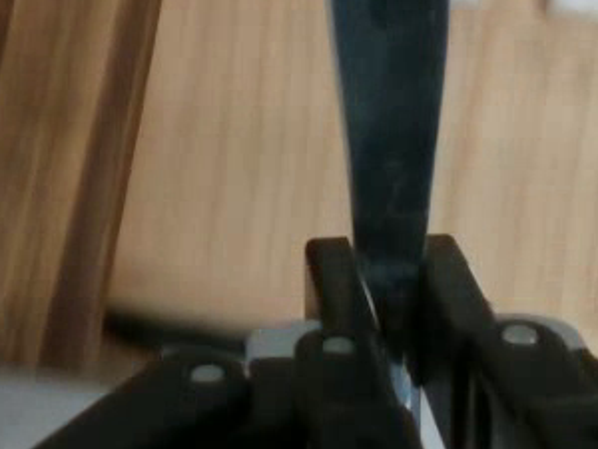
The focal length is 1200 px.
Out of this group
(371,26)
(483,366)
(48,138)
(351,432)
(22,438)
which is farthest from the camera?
(22,438)

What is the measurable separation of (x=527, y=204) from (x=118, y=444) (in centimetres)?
39.8

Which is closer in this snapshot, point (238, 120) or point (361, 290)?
point (361, 290)

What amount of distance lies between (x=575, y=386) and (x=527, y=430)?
0.051ft

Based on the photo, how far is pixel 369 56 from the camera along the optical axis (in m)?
0.174

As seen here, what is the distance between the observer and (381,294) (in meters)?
0.191

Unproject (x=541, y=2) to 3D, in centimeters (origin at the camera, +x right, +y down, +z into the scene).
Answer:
(10.2, -9.4, 51.8)

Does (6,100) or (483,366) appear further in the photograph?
(6,100)

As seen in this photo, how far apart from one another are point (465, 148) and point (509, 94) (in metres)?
0.029

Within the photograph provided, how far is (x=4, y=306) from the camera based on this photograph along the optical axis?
0.399 meters

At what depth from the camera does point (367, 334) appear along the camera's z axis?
158 millimetres

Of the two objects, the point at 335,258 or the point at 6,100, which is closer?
the point at 335,258

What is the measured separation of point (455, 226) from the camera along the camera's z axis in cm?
50.8

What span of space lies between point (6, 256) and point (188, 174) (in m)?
0.129

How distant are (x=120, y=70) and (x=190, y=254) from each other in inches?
4.69

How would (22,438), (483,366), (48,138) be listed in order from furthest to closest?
1. (22,438)
2. (48,138)
3. (483,366)

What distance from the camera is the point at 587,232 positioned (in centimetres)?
50.7

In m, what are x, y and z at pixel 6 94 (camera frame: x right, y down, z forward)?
(-0.100, -0.045, 0.408)

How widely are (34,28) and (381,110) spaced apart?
0.260 m

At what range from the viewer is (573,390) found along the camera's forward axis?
0.460 ft

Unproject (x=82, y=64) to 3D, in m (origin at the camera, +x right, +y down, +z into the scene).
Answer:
(-0.074, -0.055, 0.409)

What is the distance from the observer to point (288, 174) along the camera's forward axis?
1.686 feet

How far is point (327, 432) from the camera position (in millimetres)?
124
